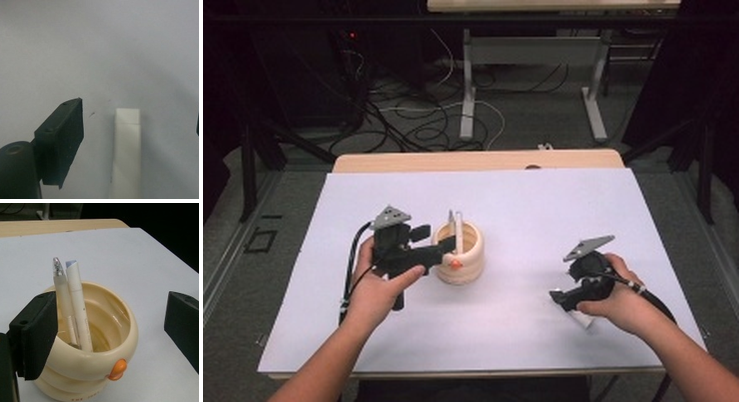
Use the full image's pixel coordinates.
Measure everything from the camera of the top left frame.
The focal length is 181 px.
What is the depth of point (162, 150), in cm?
14.2
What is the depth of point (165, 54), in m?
0.165
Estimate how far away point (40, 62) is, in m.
0.162
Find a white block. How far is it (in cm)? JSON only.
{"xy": [127, 153], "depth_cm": 12.2}
